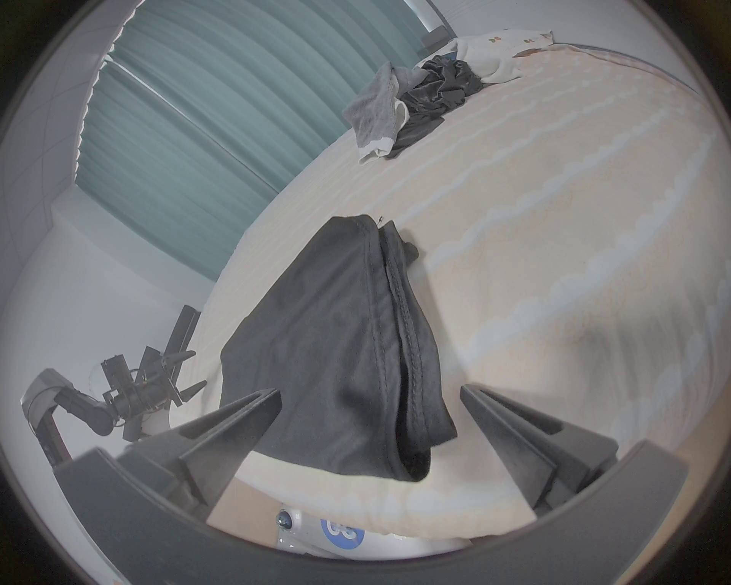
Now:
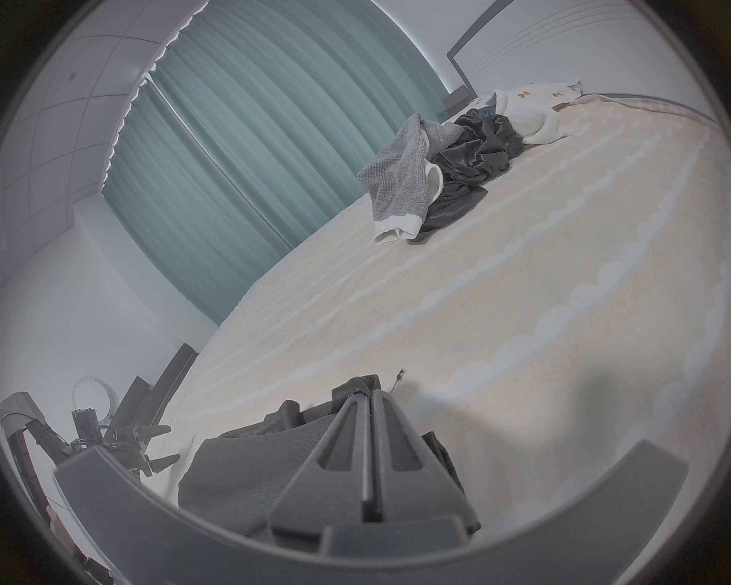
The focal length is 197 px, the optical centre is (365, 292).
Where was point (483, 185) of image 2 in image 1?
[443, 115]
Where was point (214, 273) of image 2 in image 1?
[203, 230]
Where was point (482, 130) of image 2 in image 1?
[442, 73]
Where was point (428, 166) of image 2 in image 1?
[397, 102]
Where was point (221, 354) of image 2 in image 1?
[232, 286]
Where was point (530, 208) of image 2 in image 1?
[467, 127]
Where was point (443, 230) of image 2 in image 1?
[409, 147]
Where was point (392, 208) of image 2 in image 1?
[371, 136]
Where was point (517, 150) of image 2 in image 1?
[476, 88]
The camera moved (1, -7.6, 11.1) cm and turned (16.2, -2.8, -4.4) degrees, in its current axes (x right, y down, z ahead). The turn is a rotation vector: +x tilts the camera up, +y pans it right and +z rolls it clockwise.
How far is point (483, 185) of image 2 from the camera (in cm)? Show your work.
Same point in image 1: (443, 115)
Lens distortion: too large to triangulate
Depth by eye ≈ 25.3 cm
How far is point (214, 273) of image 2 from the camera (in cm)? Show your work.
Same point in image 1: (203, 230)
Lens distortion: too large to triangulate
Depth by eye ≈ 176.4 cm
